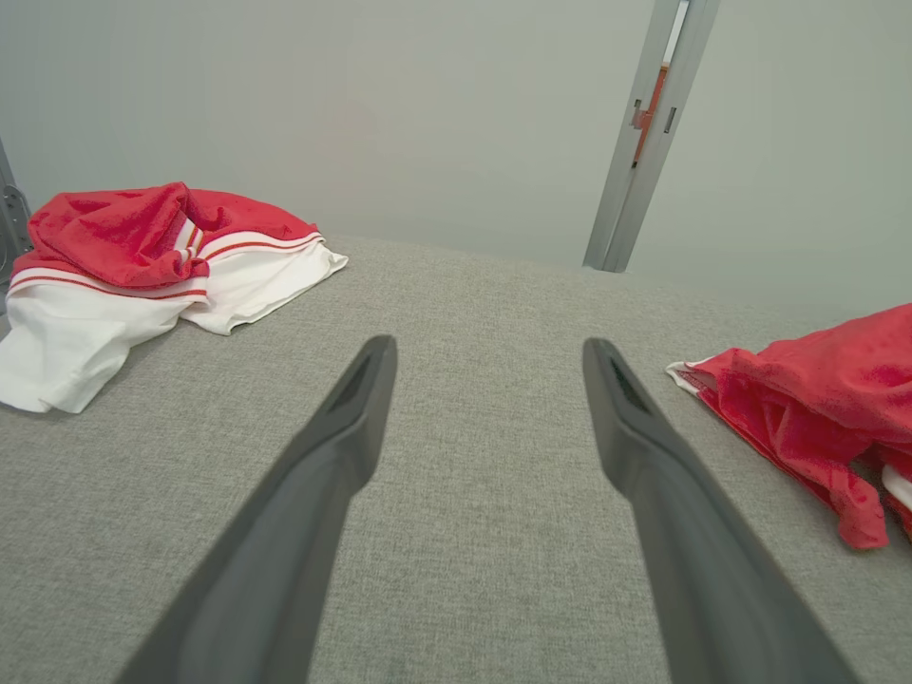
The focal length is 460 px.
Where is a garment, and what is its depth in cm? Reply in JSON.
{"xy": [894, 381], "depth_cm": 22.3}
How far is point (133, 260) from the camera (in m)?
0.32
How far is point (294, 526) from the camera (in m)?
0.06
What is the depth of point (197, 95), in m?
0.66
